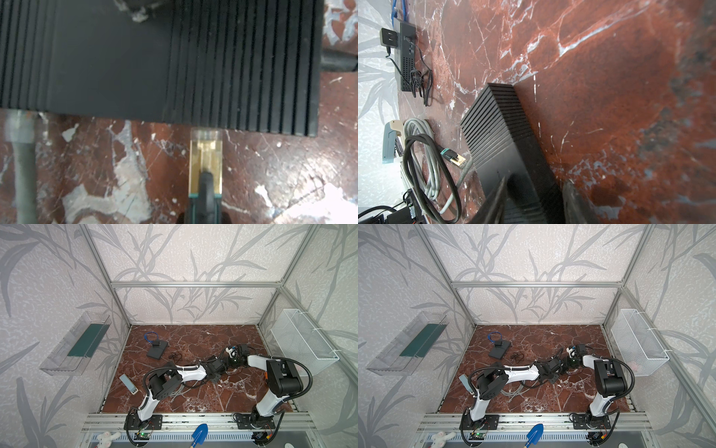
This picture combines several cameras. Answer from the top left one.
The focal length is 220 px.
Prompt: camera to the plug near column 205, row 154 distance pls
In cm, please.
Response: about 8 centimetres

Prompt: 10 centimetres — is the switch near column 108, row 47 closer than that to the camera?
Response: yes

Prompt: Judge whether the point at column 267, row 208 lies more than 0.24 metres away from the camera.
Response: no

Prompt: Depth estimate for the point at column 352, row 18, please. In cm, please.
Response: about 9 centimetres

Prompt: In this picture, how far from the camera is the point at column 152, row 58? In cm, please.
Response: about 8 centimetres

